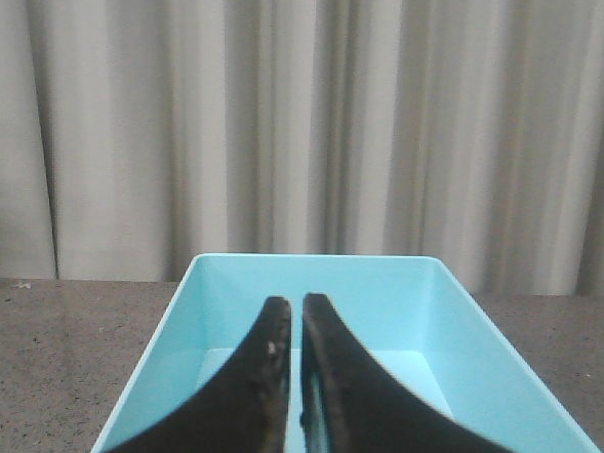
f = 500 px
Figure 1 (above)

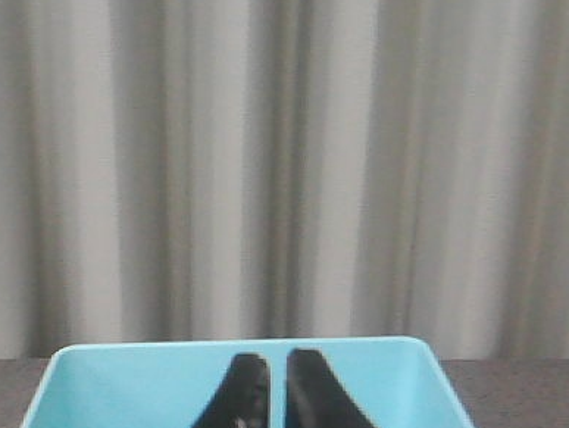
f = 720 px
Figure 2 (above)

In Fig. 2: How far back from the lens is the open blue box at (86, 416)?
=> around 46.4 cm
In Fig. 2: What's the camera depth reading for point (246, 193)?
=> around 62.2 cm
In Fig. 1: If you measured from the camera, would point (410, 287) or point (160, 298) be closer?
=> point (410, 287)
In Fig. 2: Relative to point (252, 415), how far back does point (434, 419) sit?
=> around 35.6 cm
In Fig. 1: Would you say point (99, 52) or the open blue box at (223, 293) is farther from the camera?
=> point (99, 52)
